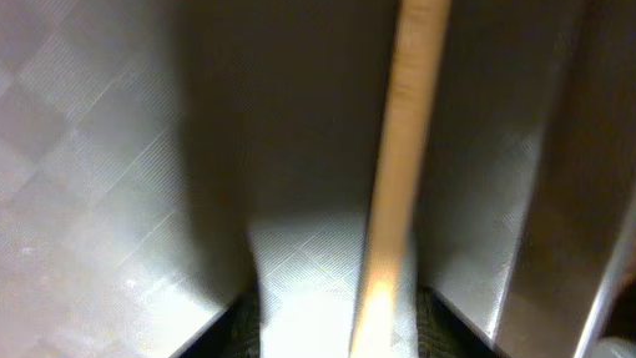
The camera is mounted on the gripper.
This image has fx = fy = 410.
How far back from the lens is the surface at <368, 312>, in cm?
About 9.9cm
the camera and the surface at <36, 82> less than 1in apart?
No
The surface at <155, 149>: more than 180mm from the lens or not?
No
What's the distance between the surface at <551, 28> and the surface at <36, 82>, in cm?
About 9.8cm
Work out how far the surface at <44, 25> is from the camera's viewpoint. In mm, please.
About 74mm
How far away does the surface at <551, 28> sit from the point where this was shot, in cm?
About 7.5cm
